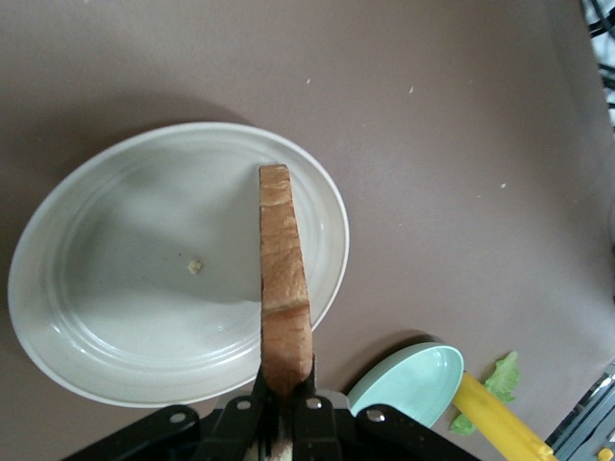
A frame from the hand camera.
The slice at (283, 279) and the plate at (115, 287) are 12.7cm apart.
Between the slice at (283, 279) and the plate at (115, 287), the one that lies farther from the camera is the plate.
A grasp on the slice at (283, 279) requires a jaw opening of about 1.8cm.
